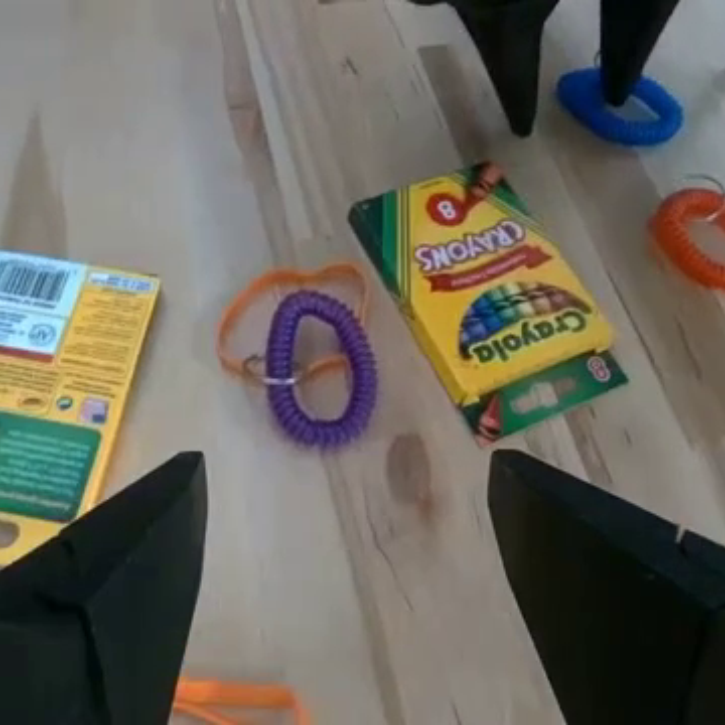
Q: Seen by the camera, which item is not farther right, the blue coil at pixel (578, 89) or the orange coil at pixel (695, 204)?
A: The blue coil.
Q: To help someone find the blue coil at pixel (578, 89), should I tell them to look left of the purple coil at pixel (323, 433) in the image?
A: No.
